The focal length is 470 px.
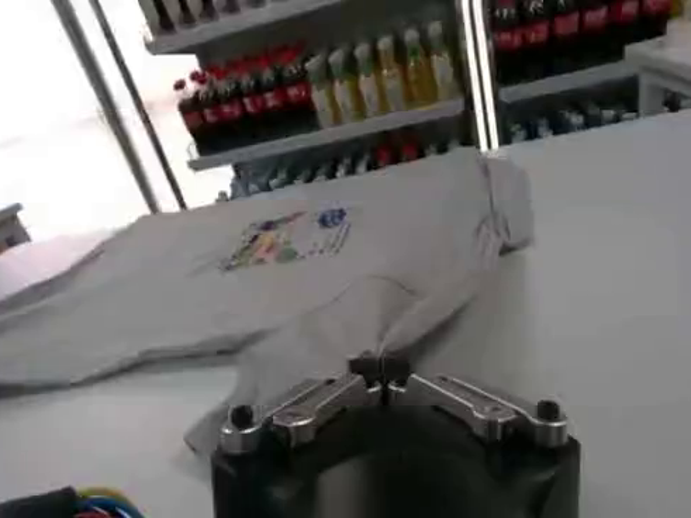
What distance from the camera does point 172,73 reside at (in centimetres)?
206.4

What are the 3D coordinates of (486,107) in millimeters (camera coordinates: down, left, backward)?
(-390, -364, -1191)

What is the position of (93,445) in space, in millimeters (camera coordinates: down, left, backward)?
(124, 167, -312)

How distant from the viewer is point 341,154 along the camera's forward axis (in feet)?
5.43

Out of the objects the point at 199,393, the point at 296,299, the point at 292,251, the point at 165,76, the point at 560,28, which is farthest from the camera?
the point at 165,76

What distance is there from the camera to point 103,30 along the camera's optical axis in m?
1.31

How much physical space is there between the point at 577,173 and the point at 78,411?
19.97 inches

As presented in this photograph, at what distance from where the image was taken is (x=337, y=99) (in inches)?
54.44

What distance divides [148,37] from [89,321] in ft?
4.13

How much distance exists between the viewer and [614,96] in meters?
1.38

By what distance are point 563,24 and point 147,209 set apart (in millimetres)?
2018

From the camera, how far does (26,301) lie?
567mm

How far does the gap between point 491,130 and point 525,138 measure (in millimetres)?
216

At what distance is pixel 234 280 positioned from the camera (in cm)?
47.1

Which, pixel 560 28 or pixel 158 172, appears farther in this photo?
pixel 158 172

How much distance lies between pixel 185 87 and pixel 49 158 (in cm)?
135.9

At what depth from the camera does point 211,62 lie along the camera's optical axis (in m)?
1.74

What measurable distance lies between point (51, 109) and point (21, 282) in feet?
6.58

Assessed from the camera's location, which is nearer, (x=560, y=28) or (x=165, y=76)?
(x=560, y=28)

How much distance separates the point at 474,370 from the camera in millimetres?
274

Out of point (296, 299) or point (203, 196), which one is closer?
point (296, 299)

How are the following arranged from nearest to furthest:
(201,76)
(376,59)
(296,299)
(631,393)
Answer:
1. (631,393)
2. (296,299)
3. (376,59)
4. (201,76)

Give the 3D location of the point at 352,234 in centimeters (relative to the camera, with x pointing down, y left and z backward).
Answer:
(-2.6, -0.8, -49.6)
